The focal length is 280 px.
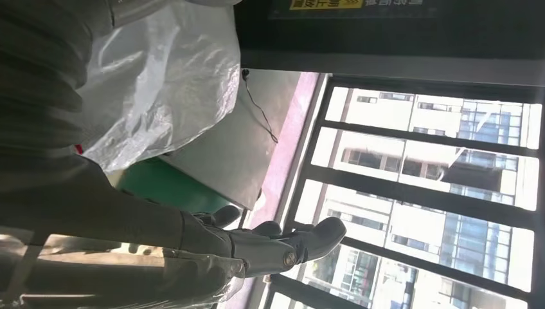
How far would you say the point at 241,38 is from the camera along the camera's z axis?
0.362 metres

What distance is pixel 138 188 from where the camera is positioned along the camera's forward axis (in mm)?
410

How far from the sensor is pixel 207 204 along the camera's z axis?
1.858 feet

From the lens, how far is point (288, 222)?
3087mm
